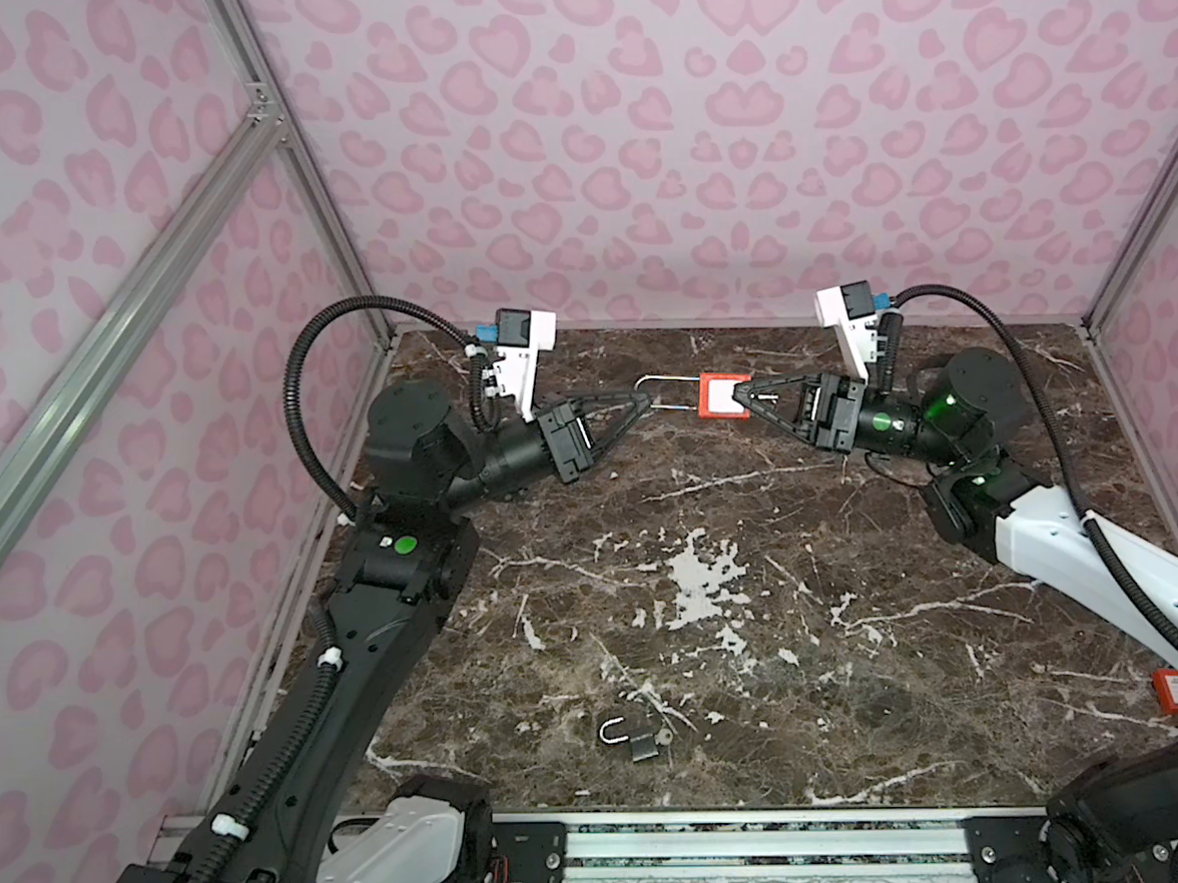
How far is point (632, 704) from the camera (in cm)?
85.2
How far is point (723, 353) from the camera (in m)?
1.193
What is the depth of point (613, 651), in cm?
88.7
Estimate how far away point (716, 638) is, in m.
0.900
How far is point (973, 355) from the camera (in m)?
0.587
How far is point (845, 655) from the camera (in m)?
0.886
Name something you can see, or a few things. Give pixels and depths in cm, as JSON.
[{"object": "small black padlock", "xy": [643, 747], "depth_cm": 81.0}]
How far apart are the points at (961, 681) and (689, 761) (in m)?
0.324
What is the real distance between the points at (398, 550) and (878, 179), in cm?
82.4
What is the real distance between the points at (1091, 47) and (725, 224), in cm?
51.9
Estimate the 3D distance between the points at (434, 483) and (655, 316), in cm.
74.8
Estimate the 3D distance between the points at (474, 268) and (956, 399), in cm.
84.2
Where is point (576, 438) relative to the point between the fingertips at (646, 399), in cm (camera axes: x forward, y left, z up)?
-4.3, 5.4, -3.1
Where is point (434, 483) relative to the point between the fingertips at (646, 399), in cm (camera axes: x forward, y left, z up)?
-10.8, 14.8, -5.9
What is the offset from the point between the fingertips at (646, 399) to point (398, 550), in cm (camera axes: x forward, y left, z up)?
-12.0, 16.9, -10.6
